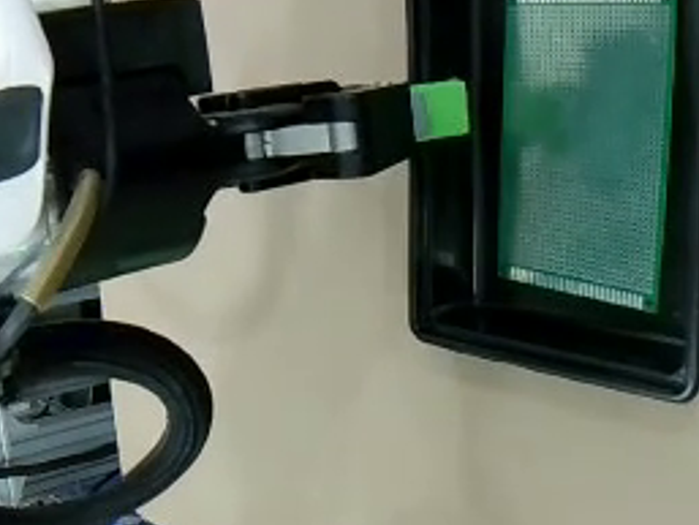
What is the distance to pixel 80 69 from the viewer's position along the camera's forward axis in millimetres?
279

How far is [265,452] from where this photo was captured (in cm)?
57.6

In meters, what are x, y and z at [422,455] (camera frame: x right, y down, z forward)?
(0.035, 0.093, 0.462)

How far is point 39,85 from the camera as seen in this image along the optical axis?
233 mm

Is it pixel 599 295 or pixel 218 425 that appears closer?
pixel 599 295

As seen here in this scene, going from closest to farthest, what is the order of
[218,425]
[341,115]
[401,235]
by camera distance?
[341,115] → [401,235] → [218,425]

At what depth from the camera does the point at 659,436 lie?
1.158 feet

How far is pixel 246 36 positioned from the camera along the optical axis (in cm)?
53.5

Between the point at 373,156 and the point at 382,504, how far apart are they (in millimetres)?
238

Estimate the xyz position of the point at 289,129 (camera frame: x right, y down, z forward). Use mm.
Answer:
(-20, -43, 314)

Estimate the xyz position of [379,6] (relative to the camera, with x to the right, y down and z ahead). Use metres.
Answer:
(0.012, -0.120, 0.447)

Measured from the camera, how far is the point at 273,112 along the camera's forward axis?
315mm

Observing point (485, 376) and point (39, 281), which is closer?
point (39, 281)

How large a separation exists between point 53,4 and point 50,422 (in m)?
1.496

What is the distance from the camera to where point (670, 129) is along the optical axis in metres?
0.334

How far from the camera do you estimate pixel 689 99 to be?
0.975ft

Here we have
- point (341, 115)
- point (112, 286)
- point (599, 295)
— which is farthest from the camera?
point (112, 286)

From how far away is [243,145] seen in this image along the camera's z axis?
31.3cm

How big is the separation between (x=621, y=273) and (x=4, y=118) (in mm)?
231

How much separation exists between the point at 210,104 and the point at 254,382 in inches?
10.99

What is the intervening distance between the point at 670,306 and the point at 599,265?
0.035 m

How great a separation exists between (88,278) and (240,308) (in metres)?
0.276
